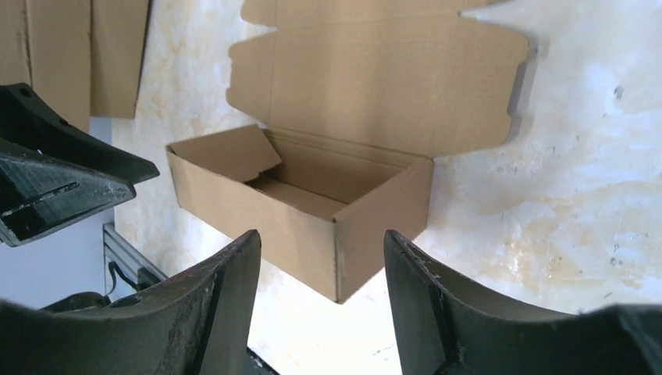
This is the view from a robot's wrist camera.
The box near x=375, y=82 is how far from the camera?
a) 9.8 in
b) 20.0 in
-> a
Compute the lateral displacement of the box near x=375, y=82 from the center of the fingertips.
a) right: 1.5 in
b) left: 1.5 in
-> a
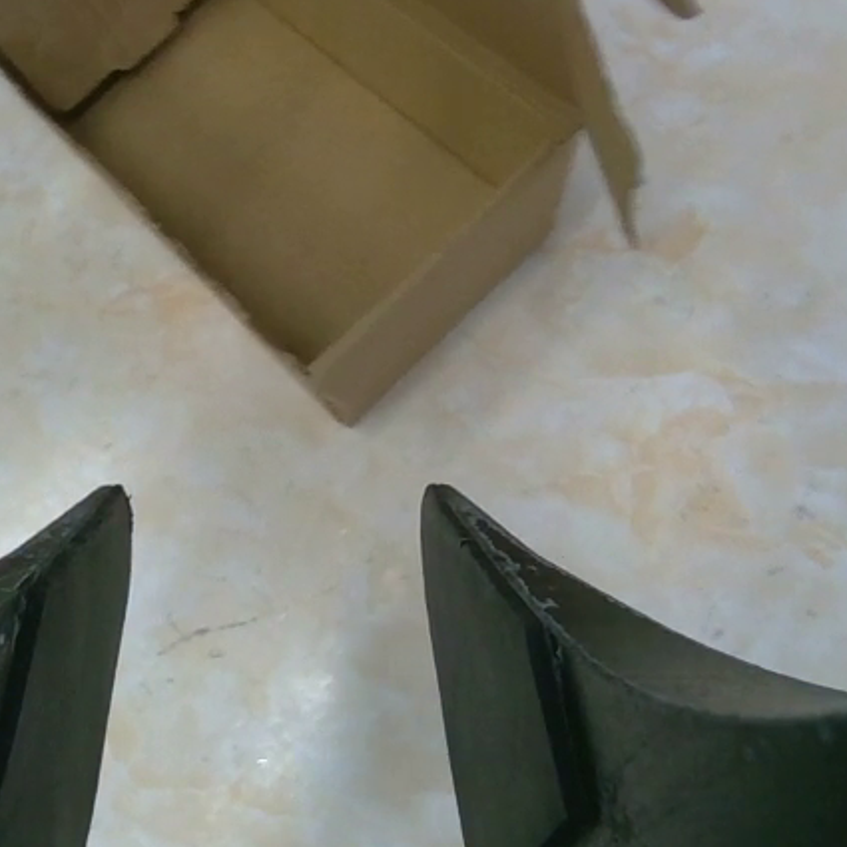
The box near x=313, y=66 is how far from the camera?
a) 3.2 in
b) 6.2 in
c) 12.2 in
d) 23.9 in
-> c
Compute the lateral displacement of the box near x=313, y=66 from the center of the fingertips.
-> Right: 0.4 in.
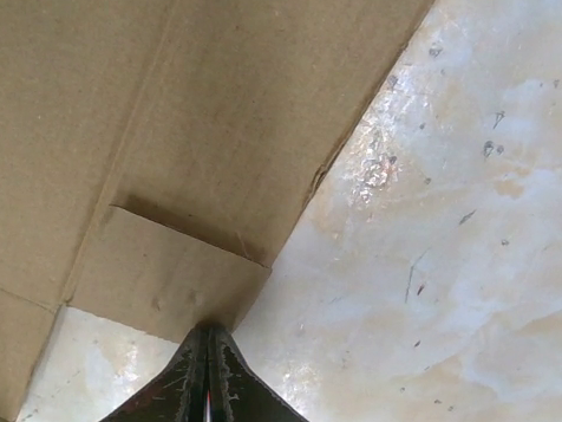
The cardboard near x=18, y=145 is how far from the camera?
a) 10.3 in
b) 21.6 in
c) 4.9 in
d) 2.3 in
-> c
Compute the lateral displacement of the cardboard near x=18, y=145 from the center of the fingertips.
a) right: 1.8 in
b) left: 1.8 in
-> b
